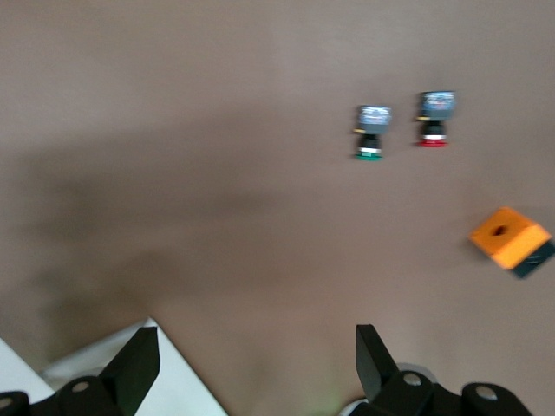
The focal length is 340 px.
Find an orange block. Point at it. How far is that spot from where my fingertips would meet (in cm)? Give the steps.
Where the fingertips would meet: pixel (257, 331), depth: about 16.4 cm
Orange block: pixel (510, 239), depth: about 48.6 cm
Forward = object depth - fingertip depth = 48.6 - 16.4 = 32.2 cm
Right of the fingertips: about 34.8 cm
Down from the fingertips: about -1.5 cm
Straight-line distance = sqrt(forward^2 + right^2 + down^2) = sqrt(32.2^2 + 34.8^2 + (-1.5)^2) = 47.4 cm
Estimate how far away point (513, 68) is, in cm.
47.2
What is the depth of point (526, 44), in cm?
46.1
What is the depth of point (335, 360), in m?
0.667
